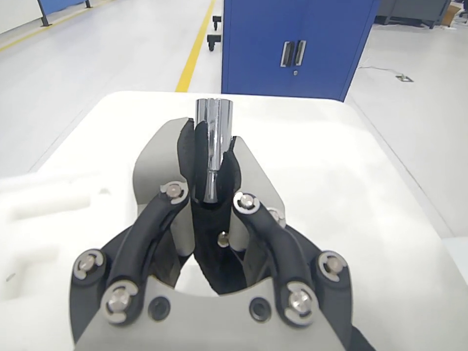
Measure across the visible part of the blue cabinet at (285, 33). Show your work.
True span ≈ 62.1 cm
Edges: (223, 30), (366, 39)
Span in pixels = √((366 − 223)² + (39 − 30)²) = 143 px
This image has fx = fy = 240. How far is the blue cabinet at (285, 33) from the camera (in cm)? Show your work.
Distance = focal length × true span / span in pixels = 240 × 62.1 / 143 = 104.2 cm
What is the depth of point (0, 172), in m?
1.201
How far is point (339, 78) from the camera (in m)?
1.103
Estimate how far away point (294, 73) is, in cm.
109.2
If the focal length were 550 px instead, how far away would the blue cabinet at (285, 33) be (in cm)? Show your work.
Distance = focal length × true span / span in pixels = 550 × 62.1 / 143 = 238.8 cm
